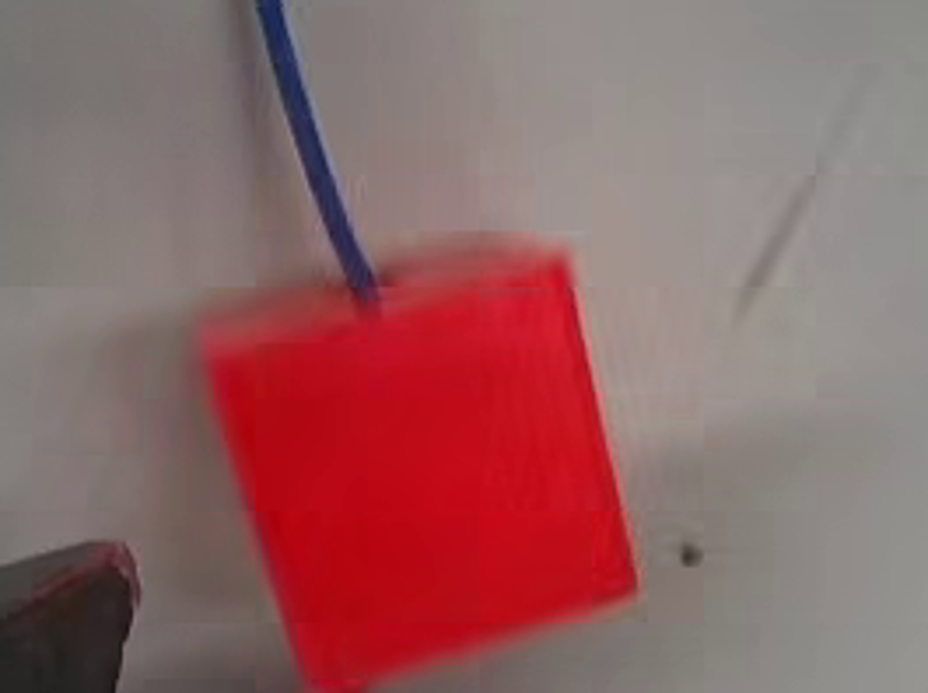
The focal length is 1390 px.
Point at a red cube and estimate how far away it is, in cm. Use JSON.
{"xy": [414, 435], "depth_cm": 10.3}
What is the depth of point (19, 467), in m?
0.115
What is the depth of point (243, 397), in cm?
10.1
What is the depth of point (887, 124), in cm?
12.5
